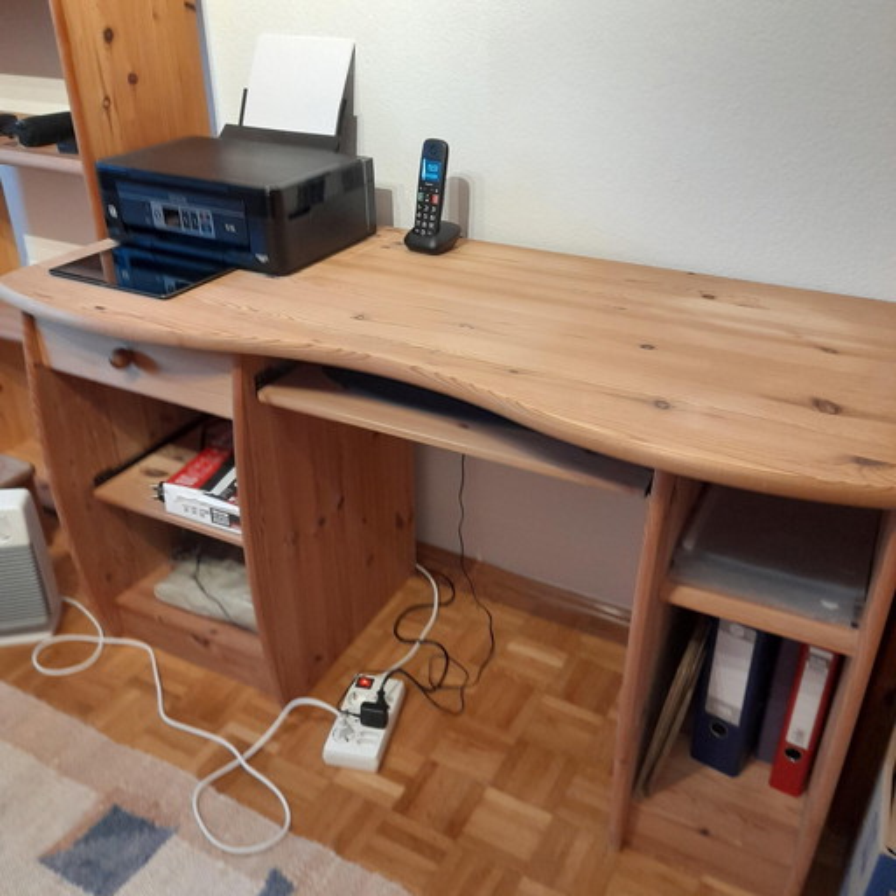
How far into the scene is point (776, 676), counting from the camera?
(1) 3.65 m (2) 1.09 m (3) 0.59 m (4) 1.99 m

(4)

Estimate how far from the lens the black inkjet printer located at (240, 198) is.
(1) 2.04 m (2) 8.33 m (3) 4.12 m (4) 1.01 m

(1)

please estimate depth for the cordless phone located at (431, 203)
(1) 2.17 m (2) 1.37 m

(1)

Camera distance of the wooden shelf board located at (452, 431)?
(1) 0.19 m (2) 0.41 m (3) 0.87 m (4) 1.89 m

(4)

